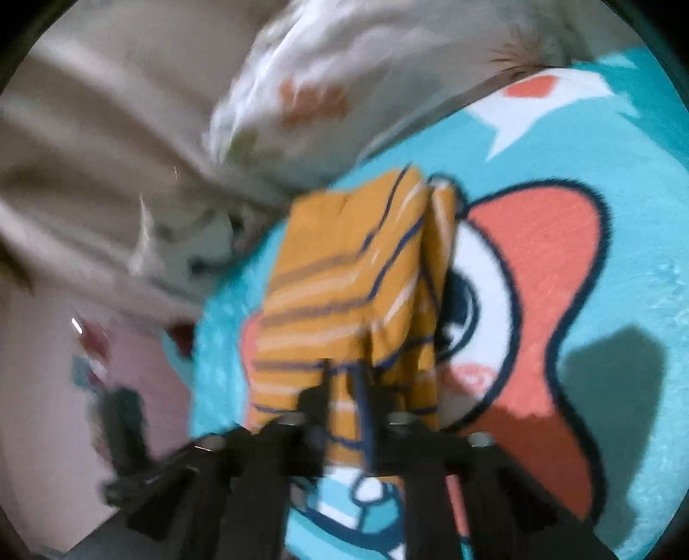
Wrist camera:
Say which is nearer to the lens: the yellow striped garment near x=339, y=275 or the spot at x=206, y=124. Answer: yellow striped garment near x=339, y=275
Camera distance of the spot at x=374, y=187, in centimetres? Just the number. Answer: 20.7
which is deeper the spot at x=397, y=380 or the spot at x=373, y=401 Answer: spot at x=397, y=380
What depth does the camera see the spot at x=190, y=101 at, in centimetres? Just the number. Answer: 25.1
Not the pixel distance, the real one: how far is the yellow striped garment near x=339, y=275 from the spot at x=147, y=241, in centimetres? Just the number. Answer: 45.3
